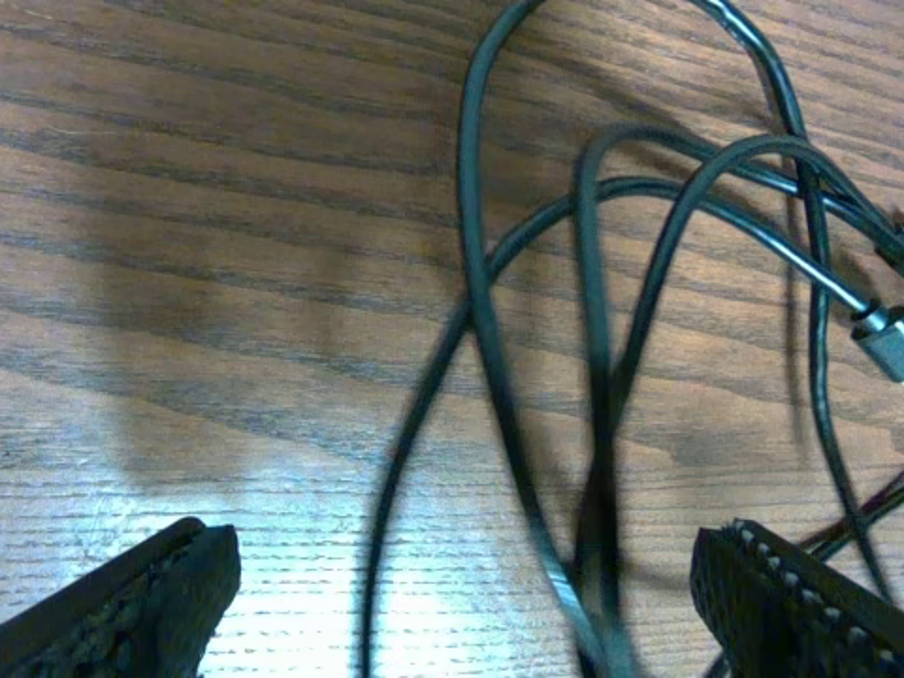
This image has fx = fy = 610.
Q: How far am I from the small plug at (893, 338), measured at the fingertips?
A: 15 centimetres from the fingertips.
